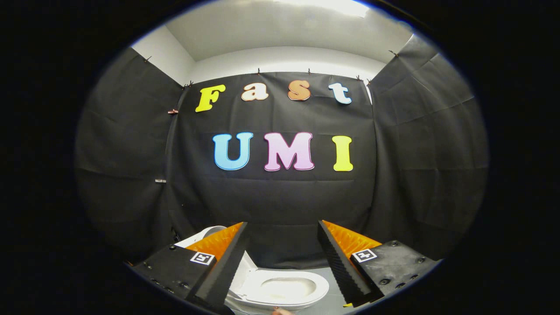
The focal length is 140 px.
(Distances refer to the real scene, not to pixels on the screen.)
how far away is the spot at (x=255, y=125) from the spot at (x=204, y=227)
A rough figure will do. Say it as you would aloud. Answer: One thousand one hundred four millimetres.
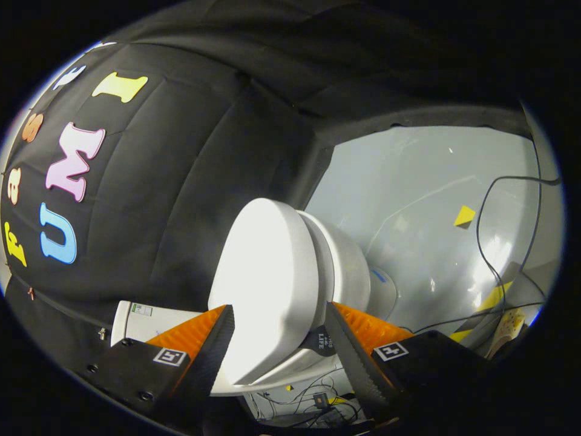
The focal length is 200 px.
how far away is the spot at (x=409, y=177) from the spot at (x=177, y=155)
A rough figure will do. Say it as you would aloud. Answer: Eight hundred seventy-four millimetres.
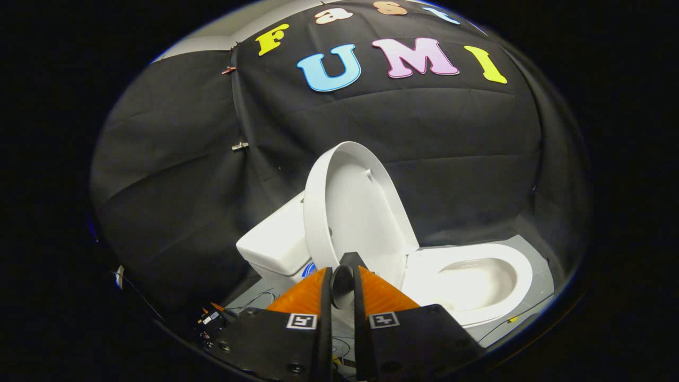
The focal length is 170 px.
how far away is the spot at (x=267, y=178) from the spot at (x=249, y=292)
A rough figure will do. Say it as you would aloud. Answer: Eight hundred ninety millimetres.
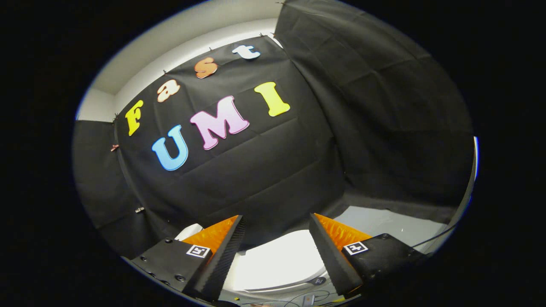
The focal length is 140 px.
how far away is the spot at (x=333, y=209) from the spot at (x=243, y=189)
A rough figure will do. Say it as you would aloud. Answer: Eight hundred thirteen millimetres.
